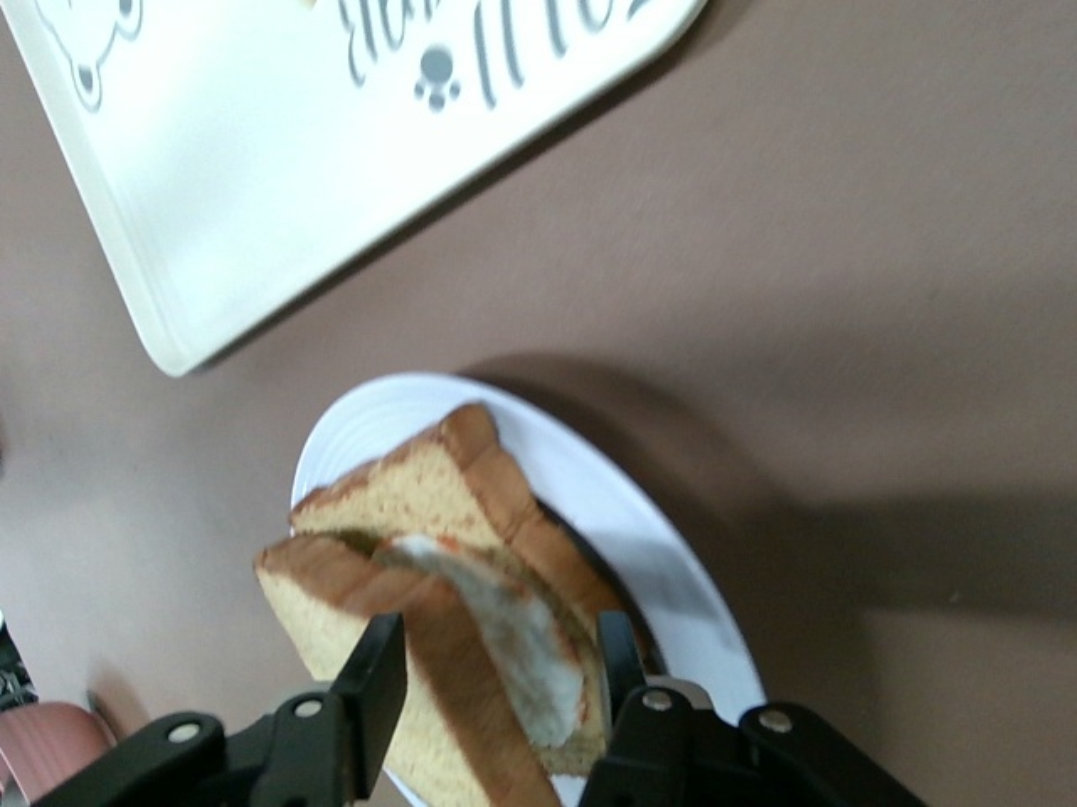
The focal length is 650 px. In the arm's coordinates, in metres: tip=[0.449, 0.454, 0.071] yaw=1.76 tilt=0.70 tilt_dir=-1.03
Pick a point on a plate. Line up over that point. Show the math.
Plate: pixel (673, 589)
Spot straight below the gripper: (596, 564)
Offset right in the image: about 0.028 m
Offset up in the image: about 0.006 m, after correcting for the viewing angle (in raw pixels, the point is below the landing spot)
Image right, in the arm's axes = (cos(yaw), sin(yaw)) = (cos(1.76), sin(1.76)) = (-0.188, 0.982)
Image up, in the arm's axes = (-sin(yaw), cos(yaw)) = (-0.982, -0.188)
Move = offset right * image right + offset up * image up = 0.028 * (-0.188, 0.982) + 0.006 * (-0.982, -0.188) = (-0.011, 0.026) m
New position = tip + move = (0.449, 0.454) + (-0.011, 0.026) = (0.438, 0.480) m
Distance to move = sqrt((-0.011)^2 + 0.026^2) = 0.028 m
Lined up to begin with (within 0.02 m)? 0.028 >= 0.02, so no
